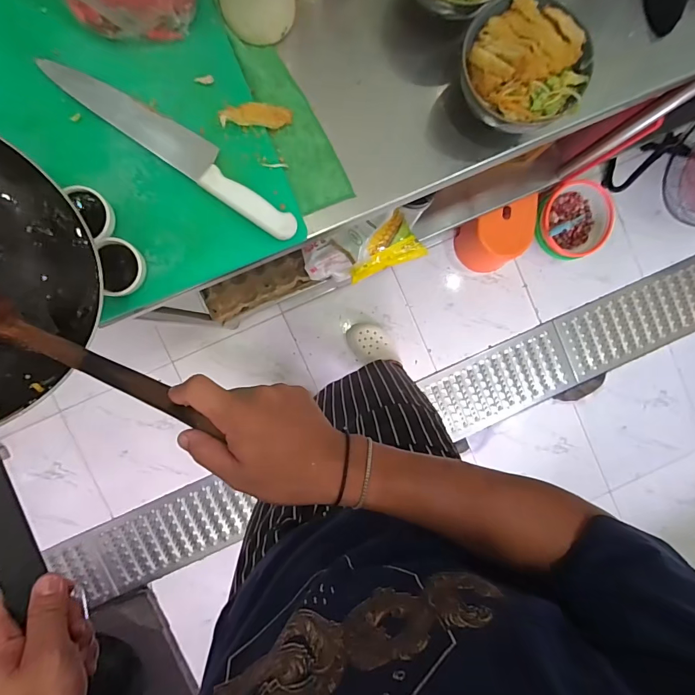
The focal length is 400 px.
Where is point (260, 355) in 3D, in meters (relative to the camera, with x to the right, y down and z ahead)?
(-0.282, 0.026, 1.305)

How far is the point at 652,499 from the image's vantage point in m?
1.37

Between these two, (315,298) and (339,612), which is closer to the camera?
(339,612)

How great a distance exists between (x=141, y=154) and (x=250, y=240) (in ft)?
0.55

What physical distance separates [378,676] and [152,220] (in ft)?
1.69

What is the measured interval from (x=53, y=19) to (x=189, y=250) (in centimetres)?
31.2

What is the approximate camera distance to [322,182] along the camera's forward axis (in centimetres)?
53.6

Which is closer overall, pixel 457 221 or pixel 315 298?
pixel 457 221

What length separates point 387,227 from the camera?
0.87m

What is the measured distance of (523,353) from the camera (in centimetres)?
134.7

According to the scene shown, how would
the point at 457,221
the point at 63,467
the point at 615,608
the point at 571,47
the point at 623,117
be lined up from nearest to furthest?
the point at 615,608
the point at 571,47
the point at 623,117
the point at 457,221
the point at 63,467

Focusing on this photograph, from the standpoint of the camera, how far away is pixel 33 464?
49.39 inches

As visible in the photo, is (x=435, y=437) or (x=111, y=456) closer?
(x=435, y=437)

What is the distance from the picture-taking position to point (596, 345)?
4.445 ft

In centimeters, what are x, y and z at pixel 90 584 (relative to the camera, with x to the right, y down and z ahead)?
(-81.9, 75.6, 127.9)

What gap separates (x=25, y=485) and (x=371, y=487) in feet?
4.68

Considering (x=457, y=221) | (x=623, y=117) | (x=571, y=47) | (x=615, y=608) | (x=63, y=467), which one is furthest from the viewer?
(x=63, y=467)

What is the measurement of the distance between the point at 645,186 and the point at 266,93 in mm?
1211

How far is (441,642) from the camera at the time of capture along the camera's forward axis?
222 millimetres

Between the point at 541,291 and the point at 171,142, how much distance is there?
1179mm

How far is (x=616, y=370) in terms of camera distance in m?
1.35

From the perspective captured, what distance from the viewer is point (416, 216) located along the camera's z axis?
1017 mm

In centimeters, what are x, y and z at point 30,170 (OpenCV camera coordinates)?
(-31.7, -17.6, 40.1)
